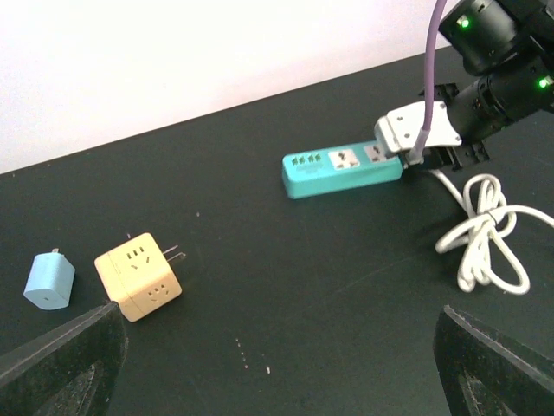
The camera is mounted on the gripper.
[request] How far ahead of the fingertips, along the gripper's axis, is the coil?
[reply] Approximately 245 mm.
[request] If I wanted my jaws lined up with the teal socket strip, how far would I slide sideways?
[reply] Right by 69 mm.
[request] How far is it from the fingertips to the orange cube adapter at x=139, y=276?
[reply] Approximately 250 mm.
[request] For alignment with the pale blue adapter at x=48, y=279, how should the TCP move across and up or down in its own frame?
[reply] Left by 225 mm; down by 129 mm.
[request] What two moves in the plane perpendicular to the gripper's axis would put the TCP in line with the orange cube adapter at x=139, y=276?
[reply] Left by 130 mm; down by 116 mm.
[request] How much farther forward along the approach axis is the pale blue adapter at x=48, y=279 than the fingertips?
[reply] Approximately 189 mm.
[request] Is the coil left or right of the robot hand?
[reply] Right.
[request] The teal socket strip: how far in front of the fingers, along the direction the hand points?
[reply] Approximately 329 mm.
